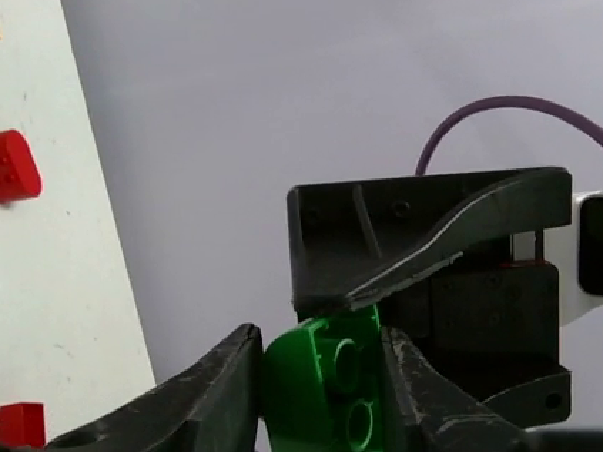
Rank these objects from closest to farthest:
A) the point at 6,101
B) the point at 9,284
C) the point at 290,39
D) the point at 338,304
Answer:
the point at 338,304
the point at 9,284
the point at 6,101
the point at 290,39

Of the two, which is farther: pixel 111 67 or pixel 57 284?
pixel 111 67

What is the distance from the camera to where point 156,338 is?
0.869 m

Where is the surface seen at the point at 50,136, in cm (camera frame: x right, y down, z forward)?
(-28.6, -10.2, 67.1)

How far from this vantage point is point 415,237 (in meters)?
0.177

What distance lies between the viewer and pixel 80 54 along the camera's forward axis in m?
0.858

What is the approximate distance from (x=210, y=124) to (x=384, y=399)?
770mm

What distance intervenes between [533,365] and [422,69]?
0.702 metres

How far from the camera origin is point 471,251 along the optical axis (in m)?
0.213

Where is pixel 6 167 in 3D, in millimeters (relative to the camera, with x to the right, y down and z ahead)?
(-261, -51, 519)

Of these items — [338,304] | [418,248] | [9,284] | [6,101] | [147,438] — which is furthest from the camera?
[6,101]

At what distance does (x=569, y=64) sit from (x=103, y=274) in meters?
0.728

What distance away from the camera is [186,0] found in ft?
2.789

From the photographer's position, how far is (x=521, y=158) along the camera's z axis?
2.708 ft

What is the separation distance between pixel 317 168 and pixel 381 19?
237 mm

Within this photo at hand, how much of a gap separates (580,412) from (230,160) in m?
0.666

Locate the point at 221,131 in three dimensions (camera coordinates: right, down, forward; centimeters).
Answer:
(-11.7, -13.8, 85.5)

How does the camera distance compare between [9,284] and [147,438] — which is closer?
[147,438]

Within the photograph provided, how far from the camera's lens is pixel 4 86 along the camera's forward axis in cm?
59.7

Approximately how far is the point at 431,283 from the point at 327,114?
0.669 meters

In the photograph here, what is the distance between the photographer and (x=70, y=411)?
56.6cm

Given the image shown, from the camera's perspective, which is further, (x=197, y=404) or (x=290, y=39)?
(x=290, y=39)

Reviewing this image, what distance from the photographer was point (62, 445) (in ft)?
0.234
